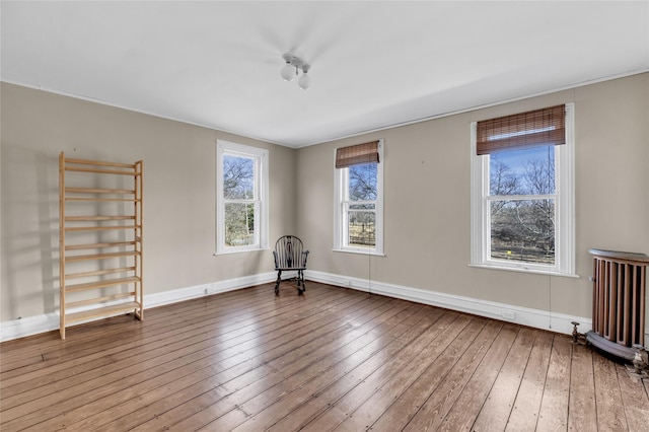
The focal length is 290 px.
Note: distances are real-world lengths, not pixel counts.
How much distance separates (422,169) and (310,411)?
328cm

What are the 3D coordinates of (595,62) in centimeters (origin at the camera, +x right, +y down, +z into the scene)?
(240, -136, 258)

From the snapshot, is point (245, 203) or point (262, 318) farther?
point (245, 203)

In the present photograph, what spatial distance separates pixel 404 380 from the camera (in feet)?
7.35

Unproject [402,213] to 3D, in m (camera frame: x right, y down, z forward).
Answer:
(1.15, -0.04, 4.34)

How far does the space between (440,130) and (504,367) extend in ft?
9.35

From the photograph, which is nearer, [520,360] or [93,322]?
[520,360]

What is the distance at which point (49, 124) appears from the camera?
3.15 m

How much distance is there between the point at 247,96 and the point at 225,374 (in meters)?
2.82

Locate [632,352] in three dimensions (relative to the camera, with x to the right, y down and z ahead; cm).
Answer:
(252, 112, 239)

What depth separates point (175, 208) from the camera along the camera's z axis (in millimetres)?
4137

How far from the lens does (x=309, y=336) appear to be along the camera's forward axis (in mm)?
3049

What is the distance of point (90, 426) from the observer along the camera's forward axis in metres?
1.75

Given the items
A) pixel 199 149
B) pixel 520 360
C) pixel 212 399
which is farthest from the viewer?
pixel 199 149

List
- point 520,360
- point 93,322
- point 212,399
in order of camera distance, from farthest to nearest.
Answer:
point 93,322, point 520,360, point 212,399

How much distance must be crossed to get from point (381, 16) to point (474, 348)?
2921mm

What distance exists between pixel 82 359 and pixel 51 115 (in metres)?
2.57

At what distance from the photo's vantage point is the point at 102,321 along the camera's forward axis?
3.41m

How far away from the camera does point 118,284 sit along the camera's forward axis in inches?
135

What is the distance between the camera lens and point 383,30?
2.14 m

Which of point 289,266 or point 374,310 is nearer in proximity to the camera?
point 374,310

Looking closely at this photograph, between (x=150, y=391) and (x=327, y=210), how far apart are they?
375cm

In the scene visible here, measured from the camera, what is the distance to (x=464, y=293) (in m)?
3.73
